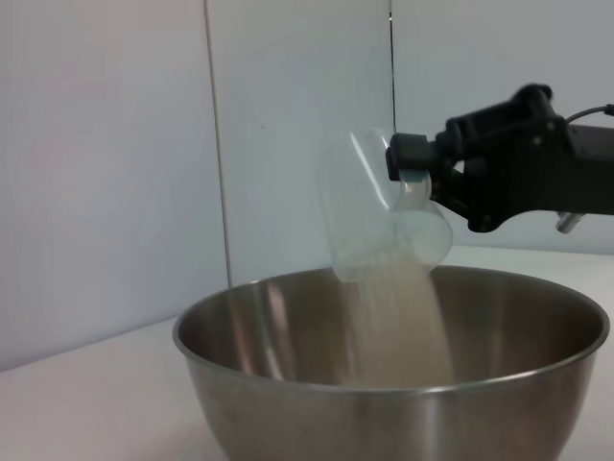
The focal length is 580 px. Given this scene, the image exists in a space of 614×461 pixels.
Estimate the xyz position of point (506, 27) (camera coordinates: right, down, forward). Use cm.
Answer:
(28.5, -28.6, 81.9)

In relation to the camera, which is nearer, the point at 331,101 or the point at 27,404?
the point at 27,404

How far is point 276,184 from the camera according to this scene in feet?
2.475

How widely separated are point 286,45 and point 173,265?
1.046 ft

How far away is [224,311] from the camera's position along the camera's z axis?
1.212 ft

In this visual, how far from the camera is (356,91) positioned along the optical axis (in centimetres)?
86.5

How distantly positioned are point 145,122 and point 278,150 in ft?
0.647

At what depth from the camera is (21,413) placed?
0.432 meters

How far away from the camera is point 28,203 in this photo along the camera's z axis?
0.528m

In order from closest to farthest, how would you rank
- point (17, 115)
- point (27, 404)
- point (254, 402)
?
point (254, 402) < point (27, 404) < point (17, 115)

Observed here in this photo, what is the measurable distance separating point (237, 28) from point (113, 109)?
19.4 centimetres

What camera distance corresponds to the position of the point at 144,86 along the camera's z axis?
602 millimetres

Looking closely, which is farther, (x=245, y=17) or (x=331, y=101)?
(x=331, y=101)

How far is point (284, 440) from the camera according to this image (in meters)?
0.244

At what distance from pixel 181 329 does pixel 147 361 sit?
22.7 cm

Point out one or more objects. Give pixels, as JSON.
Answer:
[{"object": "rice", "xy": [398, 323]}, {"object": "cup", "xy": [384, 215]}]

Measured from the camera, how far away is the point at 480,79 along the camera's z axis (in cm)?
85.3

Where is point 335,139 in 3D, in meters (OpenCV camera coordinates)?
(0.050, -0.134, 0.836)
